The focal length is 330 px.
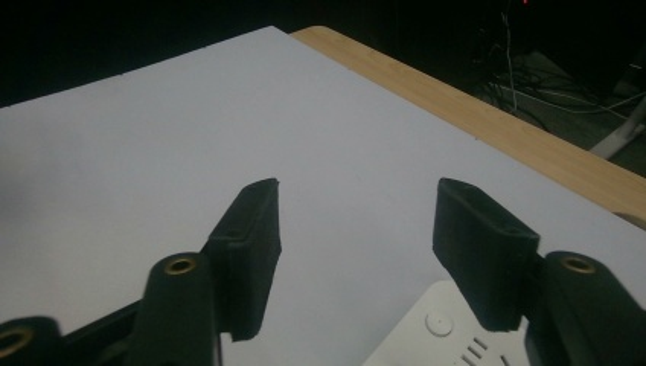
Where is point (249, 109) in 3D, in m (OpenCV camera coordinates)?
(-0.087, -0.087, 0.392)

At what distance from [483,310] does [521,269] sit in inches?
0.56

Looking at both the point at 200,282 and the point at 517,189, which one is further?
the point at 517,189

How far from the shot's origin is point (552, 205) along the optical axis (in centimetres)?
28.4

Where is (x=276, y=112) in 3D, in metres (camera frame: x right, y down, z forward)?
(-0.054, -0.082, 0.387)

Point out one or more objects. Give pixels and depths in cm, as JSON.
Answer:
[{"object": "strip", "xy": [442, 327], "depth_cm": 18.3}]

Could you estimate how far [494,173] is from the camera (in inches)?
12.25

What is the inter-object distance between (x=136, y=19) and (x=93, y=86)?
0.156 metres

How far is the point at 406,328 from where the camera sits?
0.605 feet

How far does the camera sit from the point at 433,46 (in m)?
1.641

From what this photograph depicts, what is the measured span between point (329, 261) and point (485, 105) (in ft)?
0.978

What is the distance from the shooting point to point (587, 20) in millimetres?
1522

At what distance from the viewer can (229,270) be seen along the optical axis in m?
0.068

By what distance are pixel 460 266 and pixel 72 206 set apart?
0.329m

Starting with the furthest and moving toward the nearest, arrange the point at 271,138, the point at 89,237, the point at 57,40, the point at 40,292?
the point at 57,40, the point at 271,138, the point at 89,237, the point at 40,292

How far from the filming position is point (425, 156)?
12.95 inches

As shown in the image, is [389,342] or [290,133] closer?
[389,342]

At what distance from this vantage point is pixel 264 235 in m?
0.080
